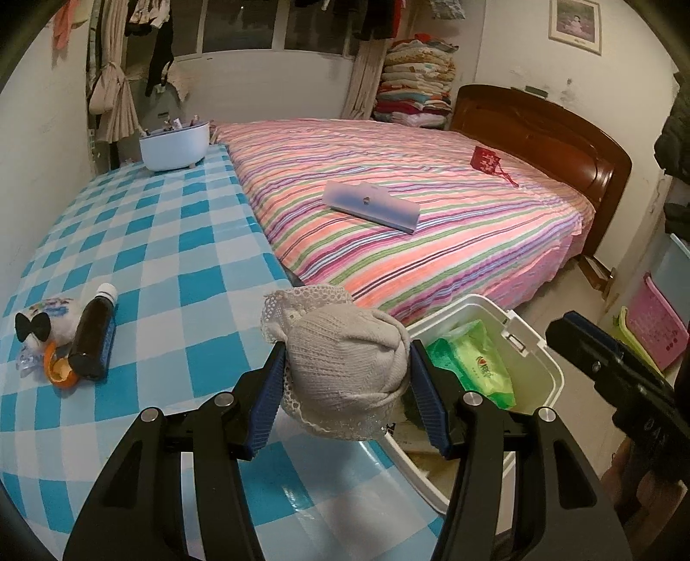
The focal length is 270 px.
If I'm looking through this camera, how far away is the spot at pixel (572,327)? -> 0.10 metres.
How distant is the white bowl at (174,144) from the green wipes packet at (482,358)? -> 0.80 metres.
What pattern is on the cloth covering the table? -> It has a blue and white checked pattern.
Camera distance of the white bin at (551,367)? -> 0.23 metres.
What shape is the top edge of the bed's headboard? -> Its top edge is a curved arch.
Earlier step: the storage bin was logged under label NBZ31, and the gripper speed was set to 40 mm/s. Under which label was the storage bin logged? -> NBZ31
Need the camera-distance difference: the white bowl at (174,144) minus the green wipes packet at (482,358). -> 0.22 metres.
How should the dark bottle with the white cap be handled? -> Grip it gently around the body and keep it upright.
